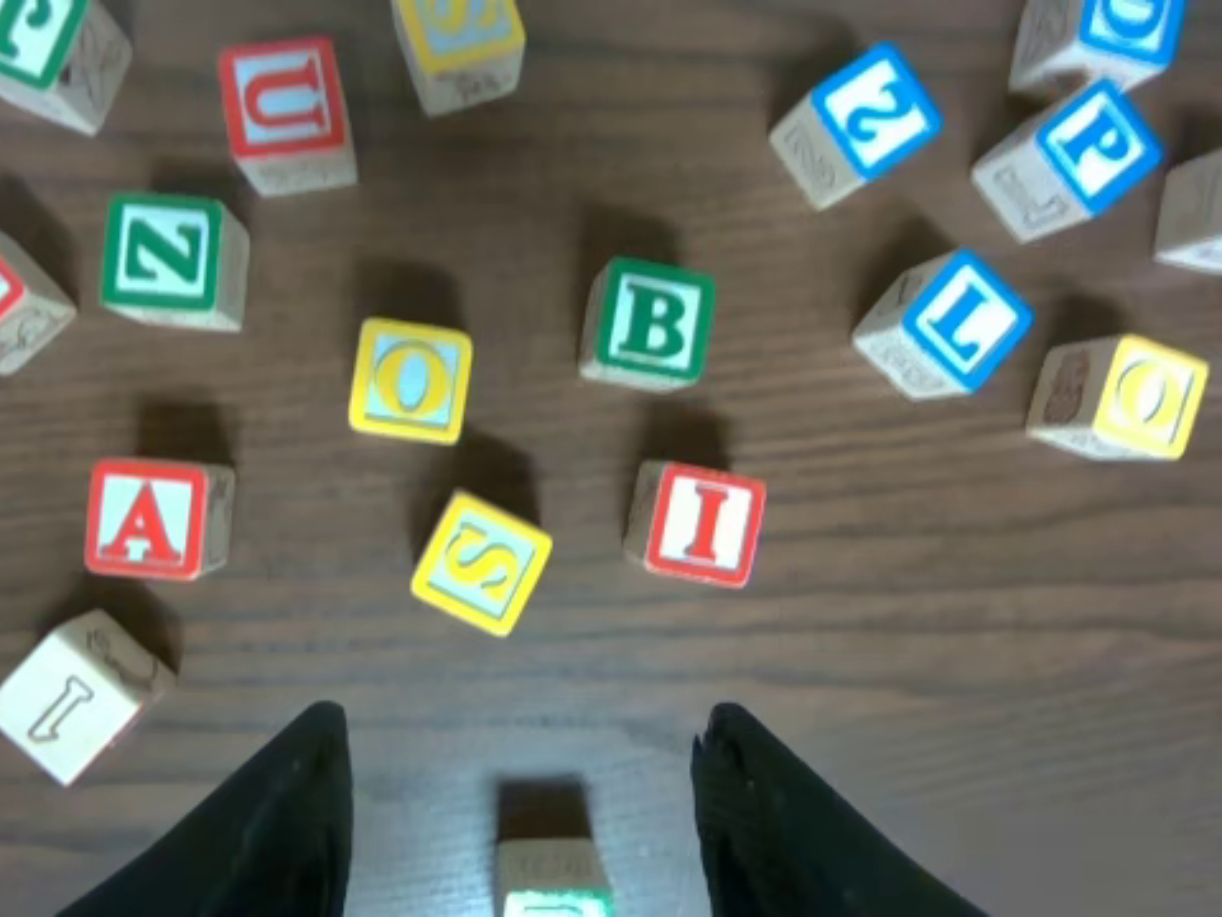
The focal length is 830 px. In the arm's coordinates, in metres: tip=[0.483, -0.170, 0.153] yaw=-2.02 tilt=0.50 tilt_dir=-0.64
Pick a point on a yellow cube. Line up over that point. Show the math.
Yellow cube: pixel (479, 569)
Spot straight below the gripper: (464, 601)
Error right in the picture ≈ 0.005 m
Error up in the picture ≈ 0.009 m
Picture right, in the arm's axes = (cos(yaw), sin(yaw)) = (cos(-2.02), sin(-2.02)) = (-0.434, -0.901)
Picture up, in the arm's axes = (-sin(yaw), cos(yaw)) = (0.901, -0.434)
Move = error right × picture right + error up × picture up = 0.005 × (-0.434, -0.901) + 0.009 × (0.901, -0.434) = (0.006, -0.008) m
Goal = tip + move = (0.483, -0.170) + (0.006, -0.008) = (0.489, -0.178) m
Distance to move = √(0.006² + (-0.008)²) = 0.010 m
Lined up to begin with (within 0.02 m)? 0.010 < 0.02, so yes
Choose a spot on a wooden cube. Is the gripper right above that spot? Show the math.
Wooden cube: pixel (90, 678)
Spot straight below the gripper: (464, 601)
Error right in the picture ≈ -0.096 m
Error up in the picture ≈ -0.020 m
Picture right, in the arm's axes = (cos(yaw), sin(yaw)) = (cos(-2.02), sin(-2.02)) = (-0.434, -0.901)
Picture up, in the arm's axes = (-sin(yaw), cos(yaw)) = (0.901, -0.434)
Move = error right × picture right + error up × picture up = -0.096 × (-0.434, -0.901) + (-0.020) × (0.901, -0.434) = (0.024, 0.095) m
Goal = tip + move = (0.483, -0.170) + (0.024, 0.095) = (0.507, -0.075) m
Distance to move = √(0.024² + 0.095²) = 0.098 m
Lined up (within 0.02 m)? 0.098 ≥ 0.02, so no
